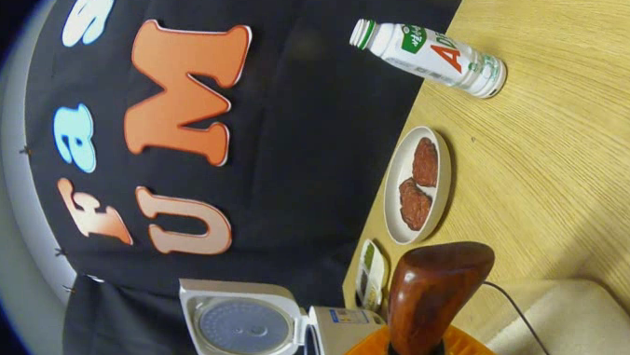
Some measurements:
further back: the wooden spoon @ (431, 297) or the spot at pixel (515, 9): the spot at pixel (515, 9)
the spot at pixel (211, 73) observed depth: 0.606 meters
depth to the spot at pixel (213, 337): 0.490 meters
